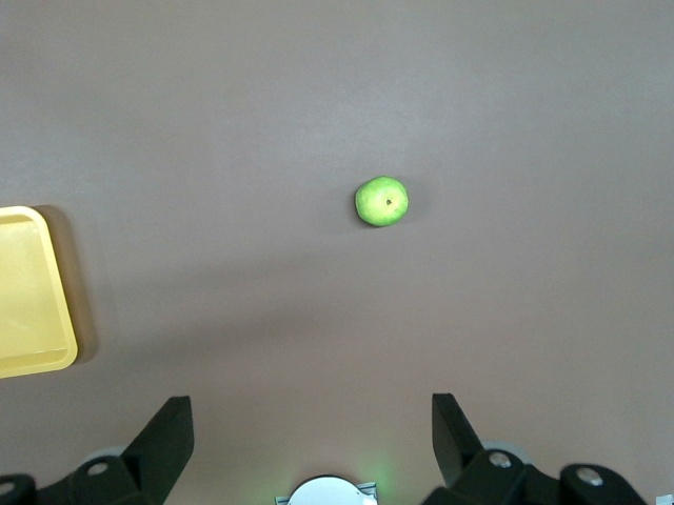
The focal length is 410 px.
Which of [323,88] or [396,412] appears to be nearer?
[323,88]

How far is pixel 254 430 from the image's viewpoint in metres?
0.719

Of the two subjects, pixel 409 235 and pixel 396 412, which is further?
pixel 396 412

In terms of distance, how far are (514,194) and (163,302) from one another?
0.607 metres

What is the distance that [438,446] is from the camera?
0.138m

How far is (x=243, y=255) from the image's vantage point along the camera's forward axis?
2.177 feet

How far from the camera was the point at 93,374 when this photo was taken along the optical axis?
2.242 feet

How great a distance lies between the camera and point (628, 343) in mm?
734

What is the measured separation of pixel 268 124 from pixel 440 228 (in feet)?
1.063

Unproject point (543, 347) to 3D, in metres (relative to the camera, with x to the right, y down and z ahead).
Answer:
(0.366, 0.168, 0.725)

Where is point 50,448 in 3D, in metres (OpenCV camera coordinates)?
(-0.504, 0.339, 0.703)

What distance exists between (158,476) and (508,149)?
2.212ft

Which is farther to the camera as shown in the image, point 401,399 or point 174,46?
point 401,399

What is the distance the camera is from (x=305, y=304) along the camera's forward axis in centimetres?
68.5

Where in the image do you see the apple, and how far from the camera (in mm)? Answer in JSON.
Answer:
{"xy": [381, 202], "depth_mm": 599}

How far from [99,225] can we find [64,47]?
10.40 inches

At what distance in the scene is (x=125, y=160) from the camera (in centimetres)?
62.7

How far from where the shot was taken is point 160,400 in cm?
69.8
